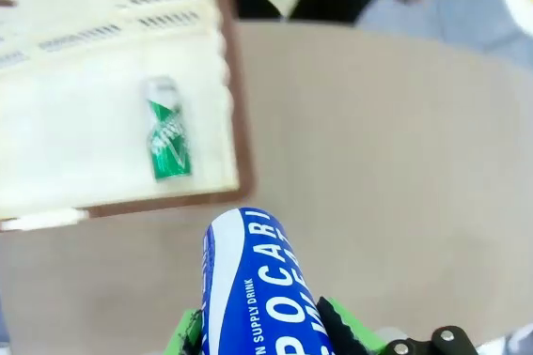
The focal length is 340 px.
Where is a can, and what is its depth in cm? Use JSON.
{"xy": [168, 139], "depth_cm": 41.1}
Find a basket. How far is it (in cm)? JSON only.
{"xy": [45, 73], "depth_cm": 42.2}
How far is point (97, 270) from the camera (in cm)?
46.9
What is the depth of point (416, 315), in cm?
53.7
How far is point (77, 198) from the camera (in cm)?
45.0
